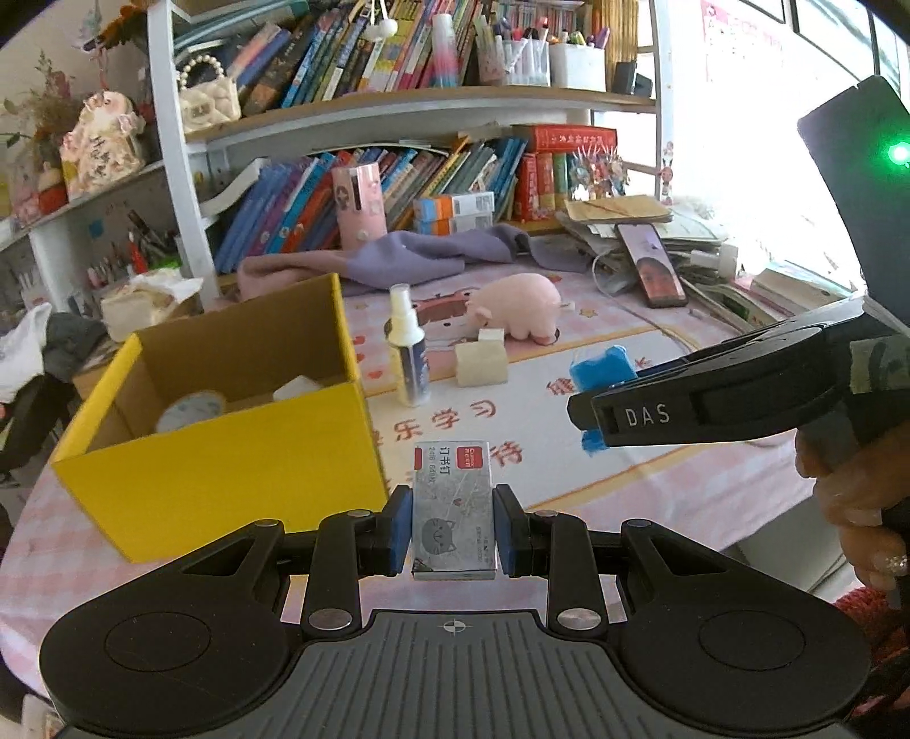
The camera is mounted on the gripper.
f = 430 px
If the camera rolled a half turn around its lens axis, which side of the image would the yellow cardboard box at 298,460 be on, right or left?
Answer:
Right
Suppose the photo fades out column by column, beginning on the left. Is the yellow cardboard box at 298,460 gone before the middle of the picture?
Answer:
Yes
